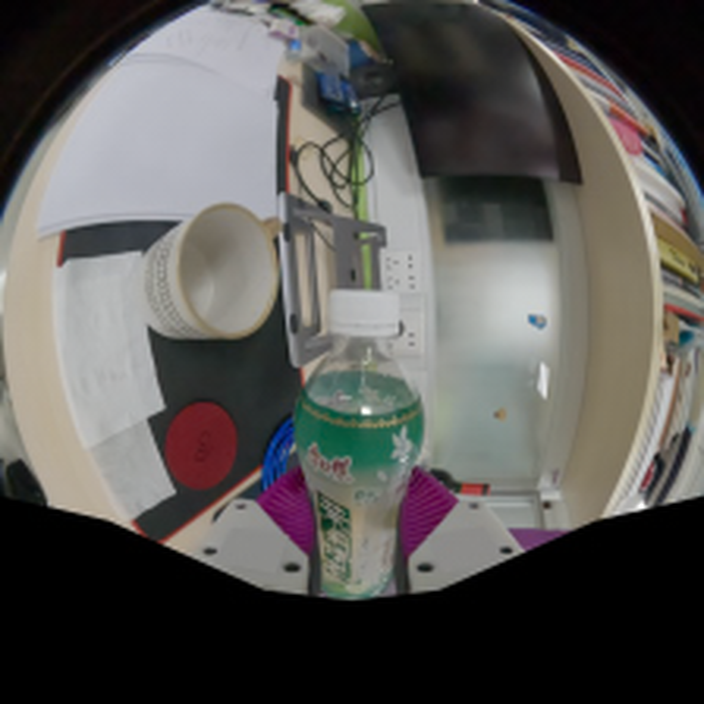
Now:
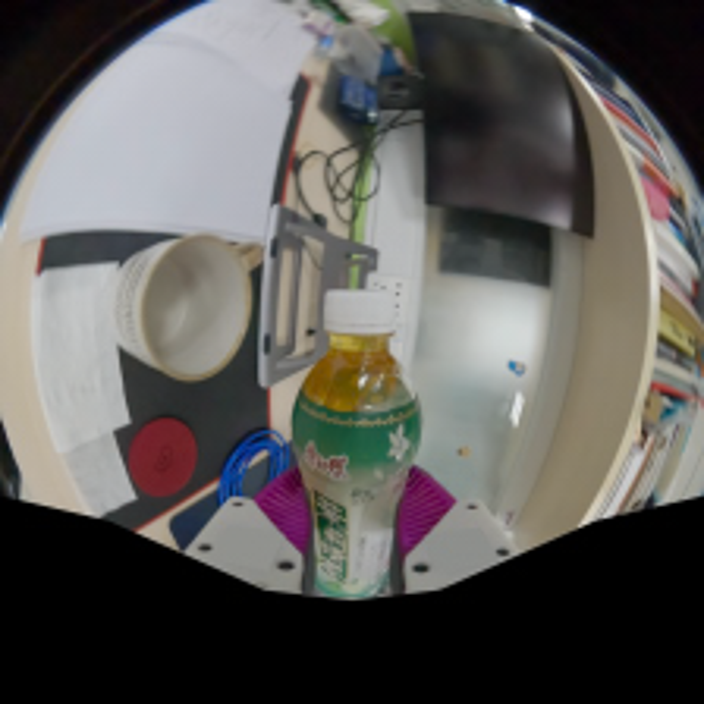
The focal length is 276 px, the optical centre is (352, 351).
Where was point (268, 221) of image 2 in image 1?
[278, 207]
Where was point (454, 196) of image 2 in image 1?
[446, 165]
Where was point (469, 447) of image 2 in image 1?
[505, 410]
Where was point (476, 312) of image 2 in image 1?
[488, 273]
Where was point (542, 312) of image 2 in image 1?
[551, 268]
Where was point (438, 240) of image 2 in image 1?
[439, 210]
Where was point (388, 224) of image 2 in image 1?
[389, 203]
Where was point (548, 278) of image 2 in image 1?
[550, 230]
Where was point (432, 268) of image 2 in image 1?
[438, 239]
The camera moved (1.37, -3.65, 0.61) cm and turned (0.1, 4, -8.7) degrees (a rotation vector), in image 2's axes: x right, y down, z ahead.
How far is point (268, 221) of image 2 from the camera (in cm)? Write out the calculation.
Same point in image 1: (278, 207)
Lens distortion: too large to triangulate
Depth ≈ 28.8 cm
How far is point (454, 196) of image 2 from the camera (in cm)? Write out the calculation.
Same point in image 1: (446, 165)
Lens distortion: too large to triangulate
Depth ≈ 38.0 cm
